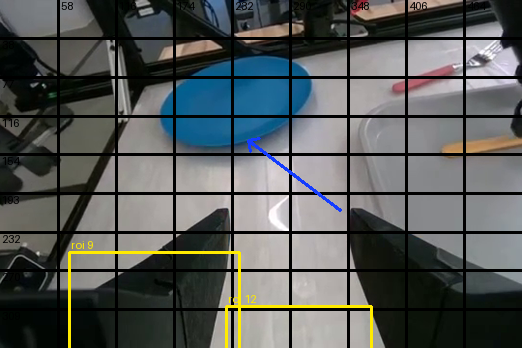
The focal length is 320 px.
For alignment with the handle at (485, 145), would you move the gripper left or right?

right

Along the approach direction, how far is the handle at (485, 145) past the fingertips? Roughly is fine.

around 25 cm

